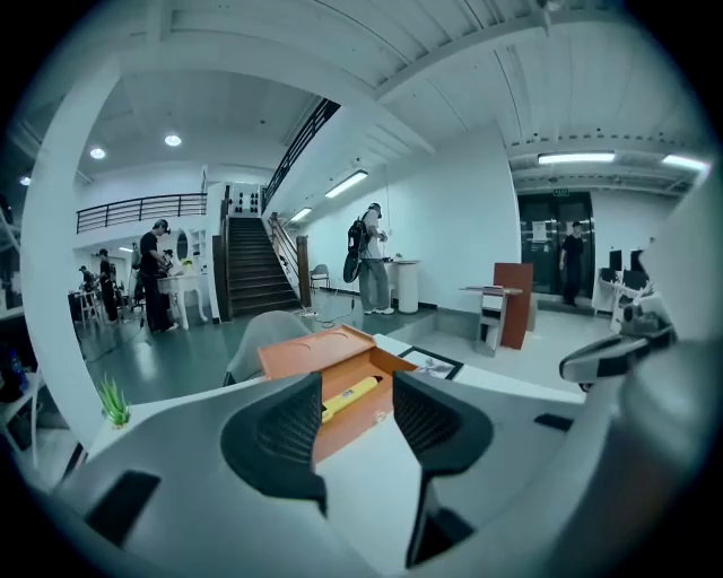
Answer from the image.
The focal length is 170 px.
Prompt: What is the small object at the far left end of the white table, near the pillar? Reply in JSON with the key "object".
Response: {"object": "small green plant"}

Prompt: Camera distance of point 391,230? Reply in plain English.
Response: From the look of it, point 391,230 is 2.9 meters from the camera.

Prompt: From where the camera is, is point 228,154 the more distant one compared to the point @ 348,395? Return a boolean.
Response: true

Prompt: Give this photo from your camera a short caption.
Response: Gripper over a table in a busy workspace

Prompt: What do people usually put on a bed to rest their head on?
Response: A pillow

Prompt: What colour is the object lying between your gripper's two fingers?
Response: Yellow

